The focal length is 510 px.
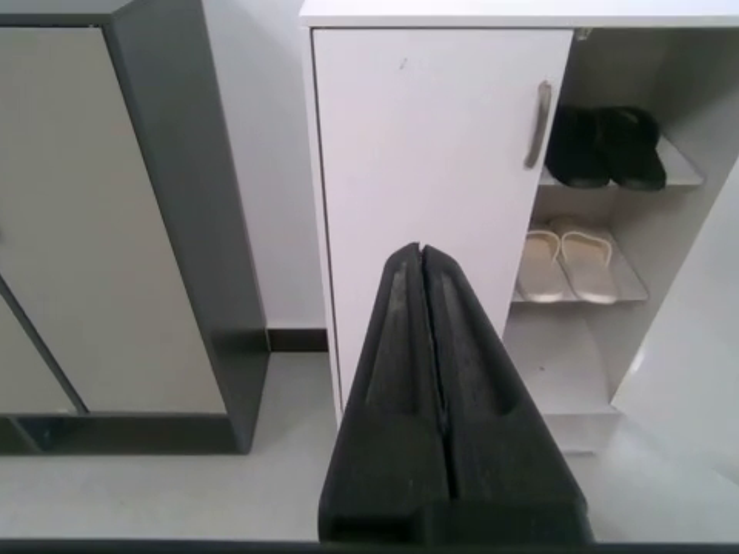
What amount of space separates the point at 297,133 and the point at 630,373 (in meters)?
0.64

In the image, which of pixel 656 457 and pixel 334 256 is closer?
pixel 334 256

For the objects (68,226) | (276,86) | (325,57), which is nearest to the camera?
(325,57)

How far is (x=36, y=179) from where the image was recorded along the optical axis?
1.861 feet

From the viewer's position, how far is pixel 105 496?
2.942 ft

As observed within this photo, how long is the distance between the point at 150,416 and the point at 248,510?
0.23m

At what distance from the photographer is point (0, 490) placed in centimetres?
90.6

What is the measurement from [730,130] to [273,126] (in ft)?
2.00

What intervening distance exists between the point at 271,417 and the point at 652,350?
0.69 metres

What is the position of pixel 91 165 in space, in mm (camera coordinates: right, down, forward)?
(-300, -120, 552)

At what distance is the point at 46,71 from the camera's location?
492 mm

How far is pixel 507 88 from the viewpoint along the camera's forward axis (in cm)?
49.5

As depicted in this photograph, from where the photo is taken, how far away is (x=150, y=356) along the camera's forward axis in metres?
0.75

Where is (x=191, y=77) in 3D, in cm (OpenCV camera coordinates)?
(-22.8, -25.5, 65.5)

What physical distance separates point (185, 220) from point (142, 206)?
0.215 feet

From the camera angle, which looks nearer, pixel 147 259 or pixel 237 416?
pixel 147 259

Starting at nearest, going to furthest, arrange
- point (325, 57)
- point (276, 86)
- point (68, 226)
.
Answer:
point (325, 57), point (68, 226), point (276, 86)

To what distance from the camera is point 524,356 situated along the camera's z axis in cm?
92.5

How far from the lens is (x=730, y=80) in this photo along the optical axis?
563mm

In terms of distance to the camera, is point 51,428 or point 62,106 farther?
point 51,428

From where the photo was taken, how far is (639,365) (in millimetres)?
758

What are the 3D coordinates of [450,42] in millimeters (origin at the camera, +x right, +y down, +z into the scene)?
(74, -215, 467)

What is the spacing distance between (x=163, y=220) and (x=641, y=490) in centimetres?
90.5
